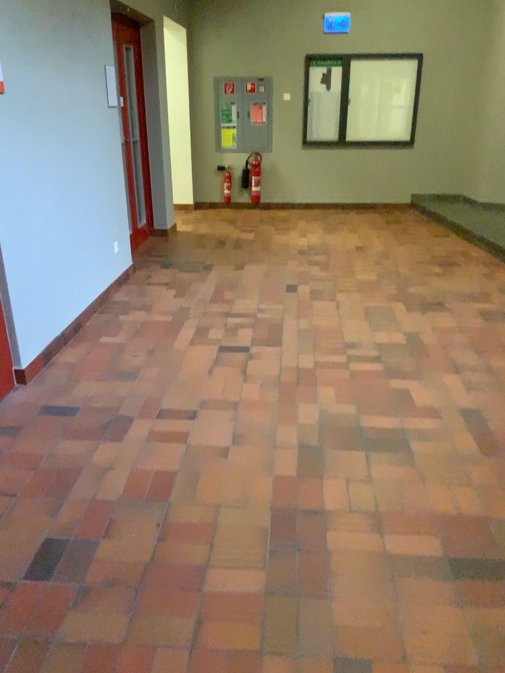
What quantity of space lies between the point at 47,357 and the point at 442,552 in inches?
98.0

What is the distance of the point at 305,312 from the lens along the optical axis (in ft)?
13.7

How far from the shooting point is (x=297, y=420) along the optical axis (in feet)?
9.05

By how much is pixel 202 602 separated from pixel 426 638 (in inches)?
26.7

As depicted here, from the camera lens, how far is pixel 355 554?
6.33 ft

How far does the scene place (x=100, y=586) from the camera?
1806mm

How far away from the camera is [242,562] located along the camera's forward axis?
74.9 inches

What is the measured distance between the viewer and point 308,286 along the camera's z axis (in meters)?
4.75

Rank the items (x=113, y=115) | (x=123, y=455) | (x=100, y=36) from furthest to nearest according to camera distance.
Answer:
1. (x=113, y=115)
2. (x=100, y=36)
3. (x=123, y=455)

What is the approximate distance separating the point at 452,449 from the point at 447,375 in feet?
2.49

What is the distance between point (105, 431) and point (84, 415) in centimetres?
20

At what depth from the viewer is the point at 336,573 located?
186 cm

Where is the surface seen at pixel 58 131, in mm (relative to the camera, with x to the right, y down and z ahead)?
(-1180, -1206, 3404)

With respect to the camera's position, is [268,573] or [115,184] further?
[115,184]

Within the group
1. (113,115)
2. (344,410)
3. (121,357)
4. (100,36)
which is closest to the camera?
(344,410)

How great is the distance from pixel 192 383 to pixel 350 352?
104 centimetres

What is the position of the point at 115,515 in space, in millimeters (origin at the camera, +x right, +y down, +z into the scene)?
(-515, 707, 2119)

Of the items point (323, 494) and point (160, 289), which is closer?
point (323, 494)

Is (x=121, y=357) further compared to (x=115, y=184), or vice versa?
(x=115, y=184)

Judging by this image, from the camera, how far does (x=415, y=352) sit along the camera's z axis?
351cm

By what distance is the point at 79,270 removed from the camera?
3855 millimetres

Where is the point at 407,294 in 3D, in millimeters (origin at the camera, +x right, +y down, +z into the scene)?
(1274, -283, 4551)

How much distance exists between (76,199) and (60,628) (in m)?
2.79
